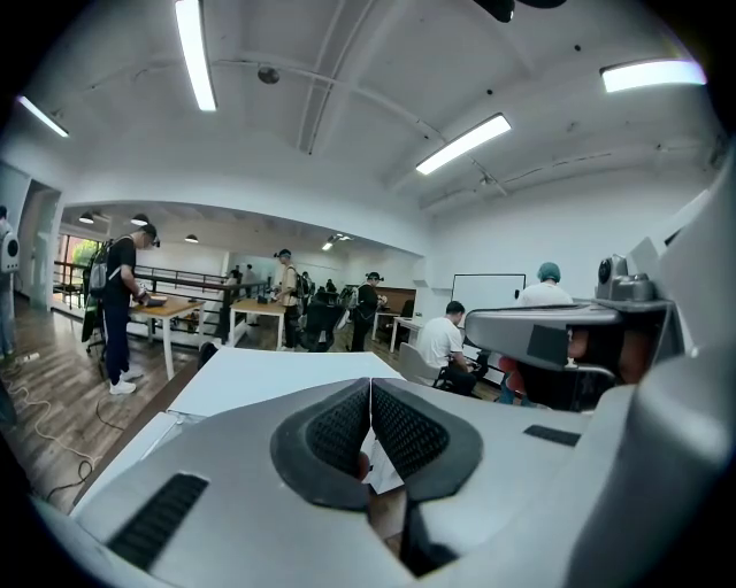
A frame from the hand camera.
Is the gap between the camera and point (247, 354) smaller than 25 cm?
No

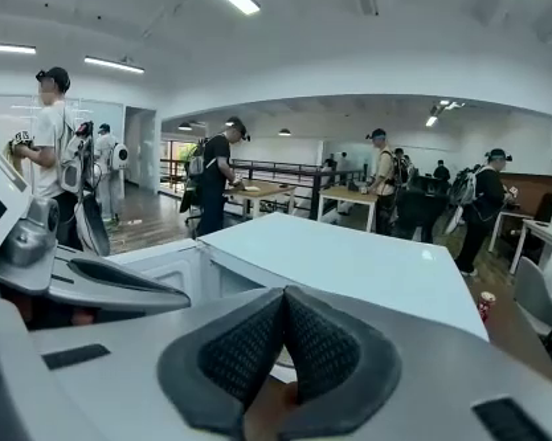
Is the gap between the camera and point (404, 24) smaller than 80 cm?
No

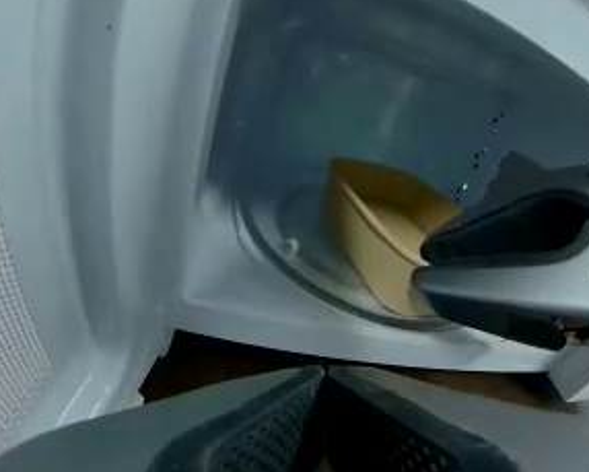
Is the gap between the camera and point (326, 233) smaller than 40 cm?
Yes

